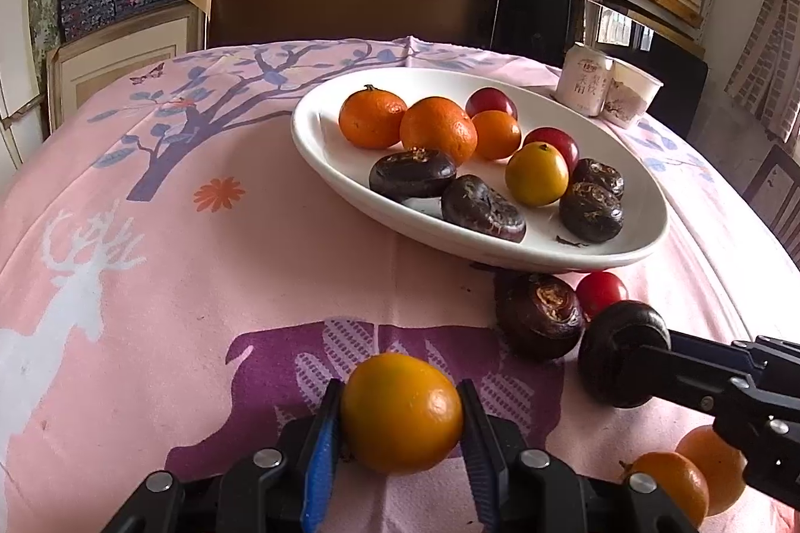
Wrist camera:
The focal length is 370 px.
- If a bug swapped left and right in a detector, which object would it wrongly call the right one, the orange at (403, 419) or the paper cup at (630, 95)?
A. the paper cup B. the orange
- B
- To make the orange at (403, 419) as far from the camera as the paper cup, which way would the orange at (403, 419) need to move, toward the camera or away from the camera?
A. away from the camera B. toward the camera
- A
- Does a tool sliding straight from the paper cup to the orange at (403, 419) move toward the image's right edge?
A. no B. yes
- A
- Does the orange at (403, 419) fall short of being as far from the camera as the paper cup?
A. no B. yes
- B
